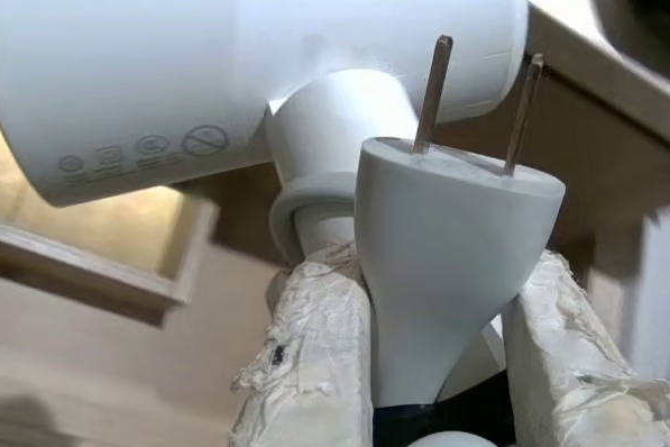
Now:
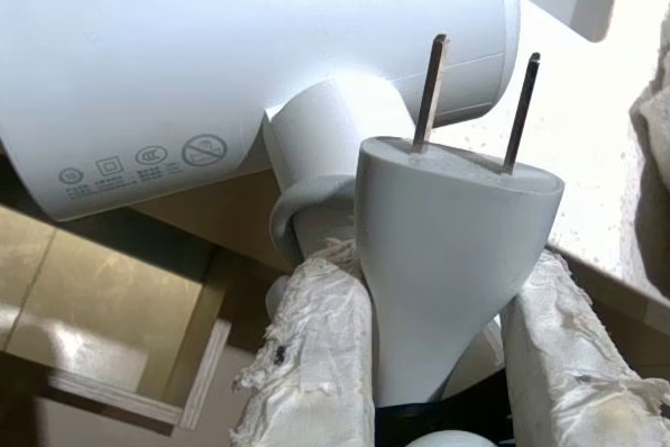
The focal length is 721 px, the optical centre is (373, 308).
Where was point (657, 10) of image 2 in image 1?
out of view
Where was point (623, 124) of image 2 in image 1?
out of view
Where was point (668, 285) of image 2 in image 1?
[626, 48]
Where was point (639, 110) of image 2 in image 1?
out of view
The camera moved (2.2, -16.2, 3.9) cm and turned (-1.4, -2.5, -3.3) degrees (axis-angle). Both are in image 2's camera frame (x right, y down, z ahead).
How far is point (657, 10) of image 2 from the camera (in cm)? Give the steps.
In image 1: out of view, so can't triangulate
Estimated depth ≈ 45.1 cm
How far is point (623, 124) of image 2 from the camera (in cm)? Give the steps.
In image 1: out of view, so can't triangulate
Estimated depth ≈ 42.3 cm
